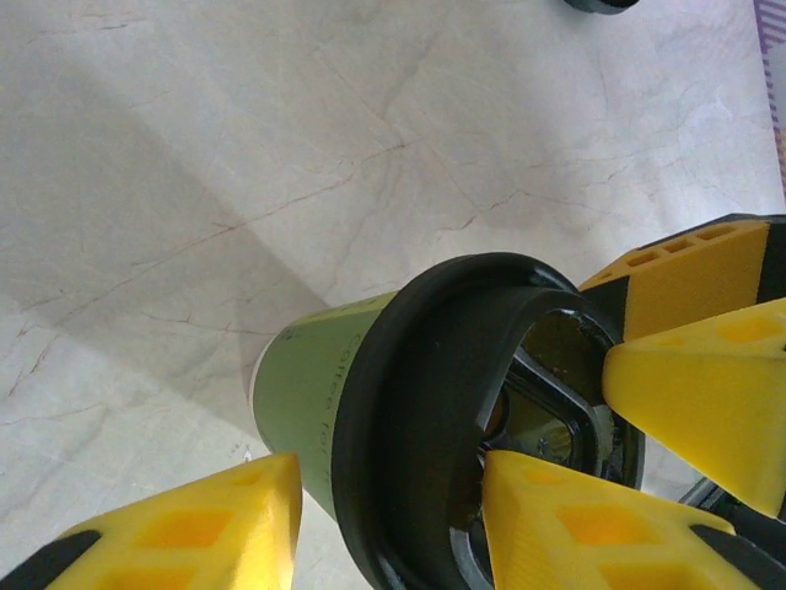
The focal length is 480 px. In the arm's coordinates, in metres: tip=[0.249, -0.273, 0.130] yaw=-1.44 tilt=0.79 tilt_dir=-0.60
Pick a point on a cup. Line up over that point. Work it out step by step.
Cup: pixel (307, 393)
Going straight down, the gripper lands at: (390, 479)
Gap right in the image ~ 0.007 m, after correcting for the viewing angle (in raw pixels, the point is left of the landing spot)
Gap up in the image ~ 0.011 m
Image right, in the arm's axes = (cos(yaw), sin(yaw)) = (cos(-1.44), sin(-1.44)) = (0.130, -0.991)
Image up, in the arm's axes = (-sin(yaw), cos(yaw)) = (0.991, 0.130)
Move = gap right * image right + gap up * image up = 0.007 * (0.130, -0.991) + 0.011 * (0.991, 0.130) = (0.012, -0.006) m
Target = tip + move = (0.249, -0.273) + (0.012, -0.006) = (0.261, -0.279) m
Length of the move = sqrt(0.012**2 + (-0.006)**2) = 0.013 m
Already lined up (within 0.02 m)? 0.013 < 0.02, so yes
